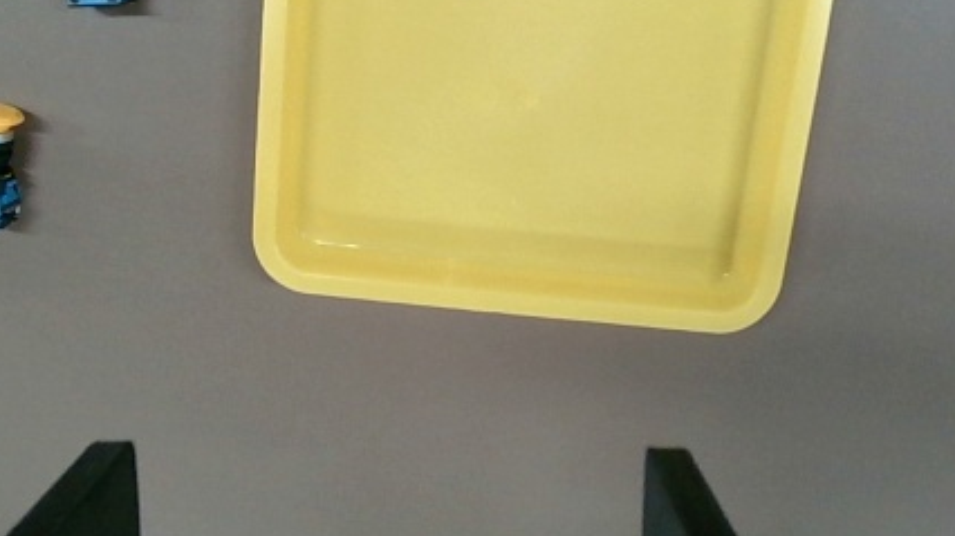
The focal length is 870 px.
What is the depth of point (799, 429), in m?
0.589
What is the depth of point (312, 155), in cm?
55.9
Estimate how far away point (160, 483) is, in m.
0.612
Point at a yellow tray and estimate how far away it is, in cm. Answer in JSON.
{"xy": [539, 88], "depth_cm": 54.7}
